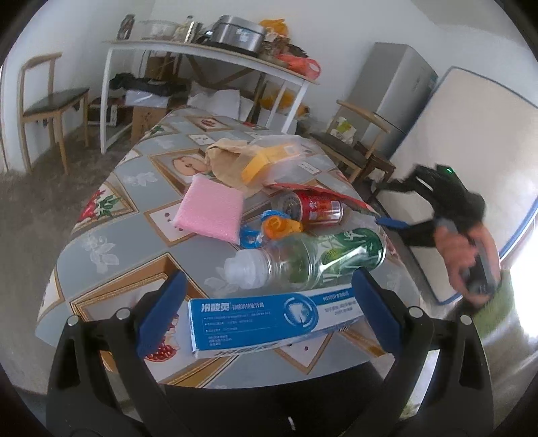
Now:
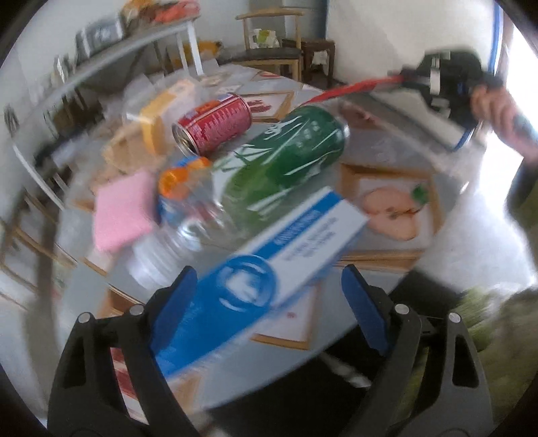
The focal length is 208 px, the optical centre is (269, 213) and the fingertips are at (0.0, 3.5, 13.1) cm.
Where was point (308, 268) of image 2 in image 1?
[334, 321]
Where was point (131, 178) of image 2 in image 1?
[229, 191]
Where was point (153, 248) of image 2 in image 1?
[259, 260]
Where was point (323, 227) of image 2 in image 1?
[348, 303]
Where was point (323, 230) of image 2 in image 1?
[348, 304]
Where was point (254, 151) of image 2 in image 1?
[337, 243]
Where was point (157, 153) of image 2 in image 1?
[247, 183]
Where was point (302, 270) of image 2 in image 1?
[331, 320]
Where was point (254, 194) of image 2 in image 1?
[328, 269]
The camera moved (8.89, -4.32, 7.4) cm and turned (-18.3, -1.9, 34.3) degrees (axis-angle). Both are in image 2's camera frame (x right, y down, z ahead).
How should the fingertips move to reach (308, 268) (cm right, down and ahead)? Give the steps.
Match in image 1: (334, 321)
Lens distortion: too large to triangulate
Depth: about 13.4 cm
Right of the camera: about 2.6 cm
Down from the camera: about 3.7 cm
Offset = (right, down, depth) - fingertips = (2.6, 3.7, 13.4) - (0.0, 3.5, 13.1) = (2.6, 0.2, 0.3) cm
Would the fingertips close on that exact spot? maybe
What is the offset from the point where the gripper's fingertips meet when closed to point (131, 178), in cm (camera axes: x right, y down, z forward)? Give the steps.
Match in image 1: (229, 191)
Lens distortion: too large to triangulate
Depth: about 21.9 cm
Right of the camera: about -17.6 cm
Down from the camera: about -4.5 cm
Offset = (right, down, depth) - fingertips = (-17.6, -4.5, 21.9) - (0.0, 3.5, 13.1) = (-17.6, -8.0, 8.8) cm
Would the fingertips close on that exact spot? no
